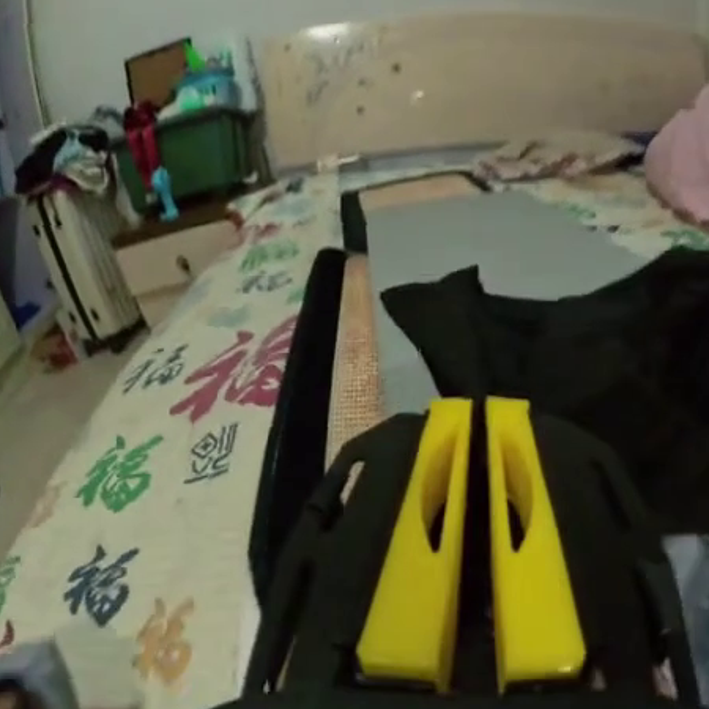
Which lies at the greater depth: the spot at (586, 653) or the spot at (177, 204)?

The spot at (177, 204).

What depth would a depth sensor at the camera report for the spot at (185, 66) (centimetres)? Roughly is fine. Don't use digits.

One hundred sixty-four centimetres.

Find the distance between the spot at (651, 54) and the spot at (330, 35). Report lengths in centimetres. Roughly is fine. Don't use digits.

One hundred forty-six centimetres.

i need the depth for the spot at (651, 54)
Report lengths in centimetres. Roughly is fine. Don't use digits.

One hundred forty-nine centimetres.

distance from camera to the spot at (336, 315) (centimetres)? Roughly is fine. Don't use digits.

Sixty-five centimetres.

